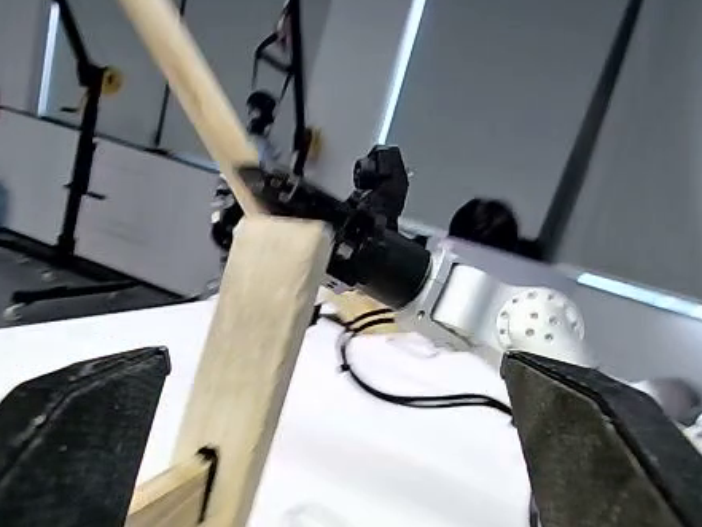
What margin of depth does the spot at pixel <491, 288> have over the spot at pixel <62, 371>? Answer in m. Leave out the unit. 0.260
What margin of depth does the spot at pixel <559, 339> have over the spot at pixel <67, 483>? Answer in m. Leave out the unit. 0.249
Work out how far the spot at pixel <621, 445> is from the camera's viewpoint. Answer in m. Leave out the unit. 0.059
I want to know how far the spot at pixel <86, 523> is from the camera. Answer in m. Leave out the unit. 0.065
